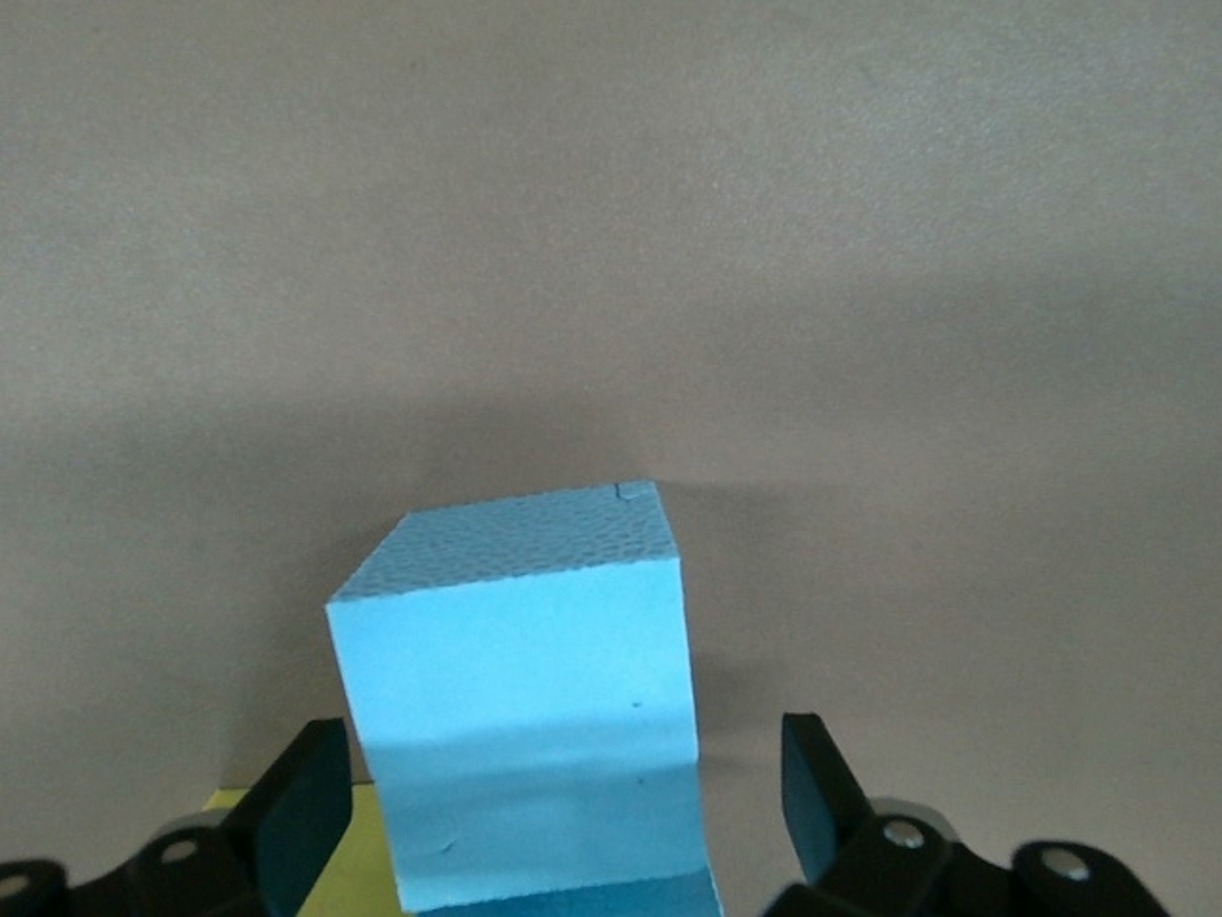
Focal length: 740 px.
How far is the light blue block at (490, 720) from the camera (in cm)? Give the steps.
Actual size ≈ 5.6 cm
Edge pixels: (358, 735), (694, 697)
Size in the image = √((694 − 358)² + (735 − 697)²) = 338 px
Depth = focal length × actual size ÷ size in the image = 740 × 5.6 ÷ 338 = 12.3 cm
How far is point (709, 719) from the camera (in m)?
0.192
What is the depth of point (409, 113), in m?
0.160
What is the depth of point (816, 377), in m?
0.175
